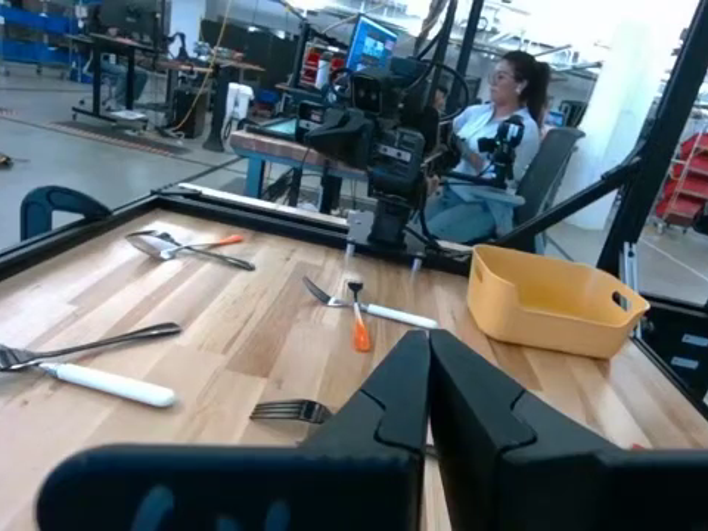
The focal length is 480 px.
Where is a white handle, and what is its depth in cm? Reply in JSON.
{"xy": [108, 382], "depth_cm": 34.7}
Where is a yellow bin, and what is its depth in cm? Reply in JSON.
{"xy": [518, 304], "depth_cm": 54.2}
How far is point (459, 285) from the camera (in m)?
0.720
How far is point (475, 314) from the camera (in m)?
0.600
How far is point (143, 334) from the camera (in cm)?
42.1
